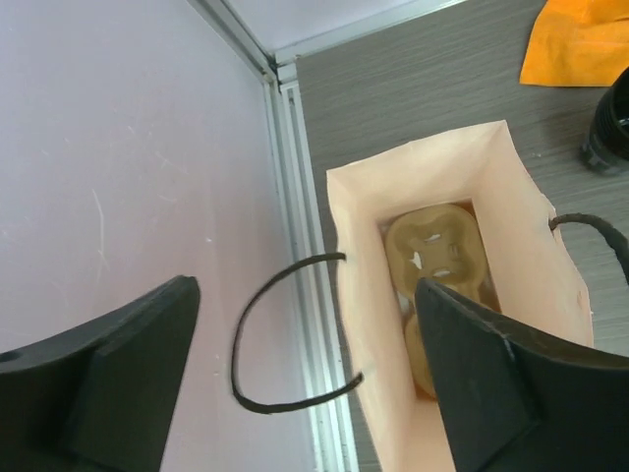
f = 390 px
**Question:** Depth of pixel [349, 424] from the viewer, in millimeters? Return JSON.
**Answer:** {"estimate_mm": 493}

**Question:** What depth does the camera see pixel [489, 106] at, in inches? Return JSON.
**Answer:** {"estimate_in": 18.9}

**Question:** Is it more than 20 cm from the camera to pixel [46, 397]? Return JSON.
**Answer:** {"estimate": false}

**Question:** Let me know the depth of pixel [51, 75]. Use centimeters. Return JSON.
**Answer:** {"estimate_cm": 25.0}

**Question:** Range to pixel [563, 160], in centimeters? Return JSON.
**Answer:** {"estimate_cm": 44.5}

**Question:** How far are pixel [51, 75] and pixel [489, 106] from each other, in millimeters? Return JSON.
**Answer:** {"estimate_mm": 457}

